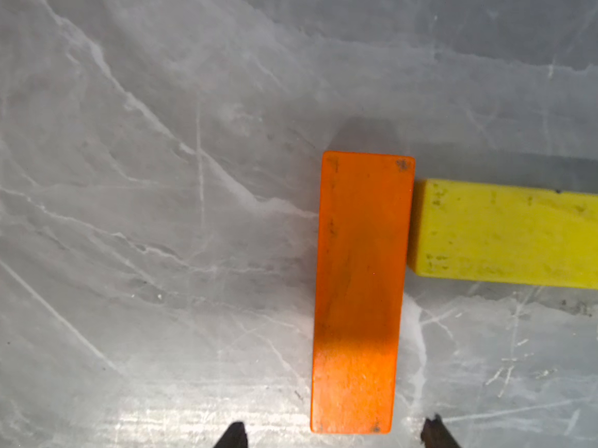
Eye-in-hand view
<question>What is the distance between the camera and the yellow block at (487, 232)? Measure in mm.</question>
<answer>112 millimeters</answer>
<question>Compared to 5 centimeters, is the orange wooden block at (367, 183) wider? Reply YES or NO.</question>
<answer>NO</answer>
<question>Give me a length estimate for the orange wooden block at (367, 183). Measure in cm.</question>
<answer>8.8 centimeters</answer>
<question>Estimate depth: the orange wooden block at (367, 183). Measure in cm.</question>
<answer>10.7 centimeters</answer>
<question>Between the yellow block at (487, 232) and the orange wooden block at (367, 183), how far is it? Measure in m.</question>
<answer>0.042 meters</answer>
